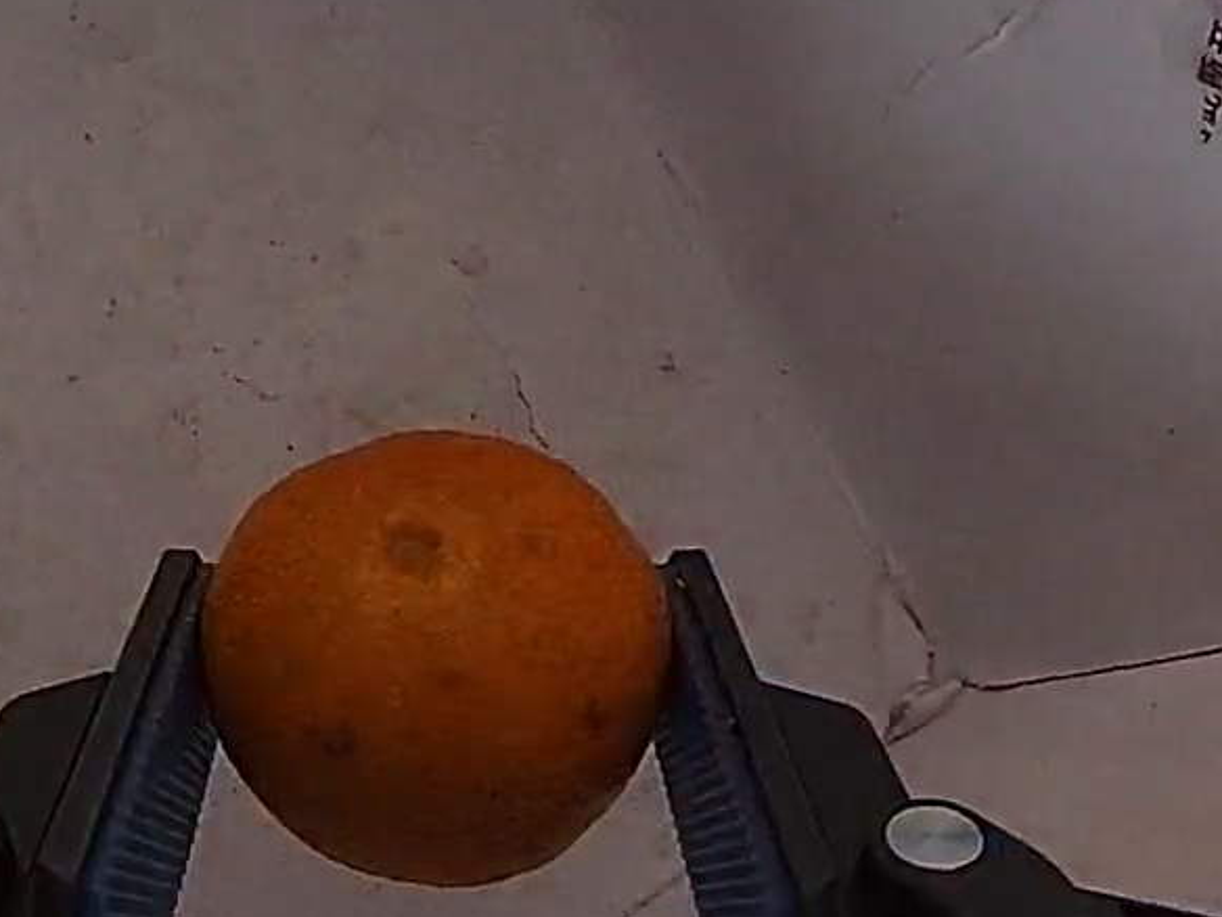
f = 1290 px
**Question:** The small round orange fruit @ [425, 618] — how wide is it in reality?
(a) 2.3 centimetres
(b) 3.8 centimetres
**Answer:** b

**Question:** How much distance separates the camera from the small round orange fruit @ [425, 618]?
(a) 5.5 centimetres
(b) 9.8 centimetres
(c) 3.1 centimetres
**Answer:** b

